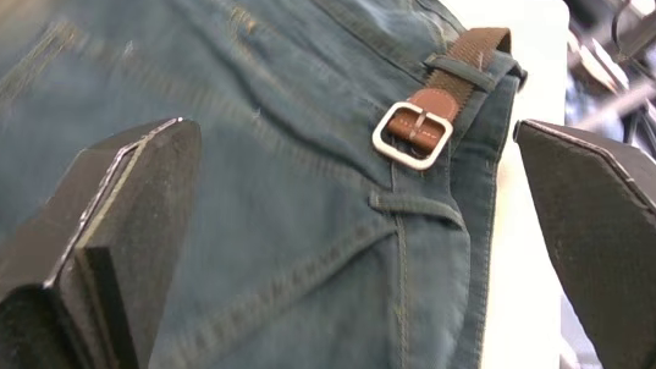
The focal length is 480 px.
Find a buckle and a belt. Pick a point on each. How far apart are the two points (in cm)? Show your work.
Buckle: pixel (419, 164), depth ≈ 28.5 cm
Belt: pixel (419, 121), depth ≈ 30.2 cm
Difference across the image ≈ 2.5 cm
Depth difference = 30.2 − 28.5 = 1.7 cm
Straight-line distance = √(difference across the image² + depth difference²) = √(2.5² + 1.7²) = 3.0 cm
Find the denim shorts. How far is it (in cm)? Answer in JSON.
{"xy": [268, 17], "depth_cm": 31.5}
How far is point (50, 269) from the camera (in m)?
0.054
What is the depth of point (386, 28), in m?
0.368
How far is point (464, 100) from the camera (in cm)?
33.4
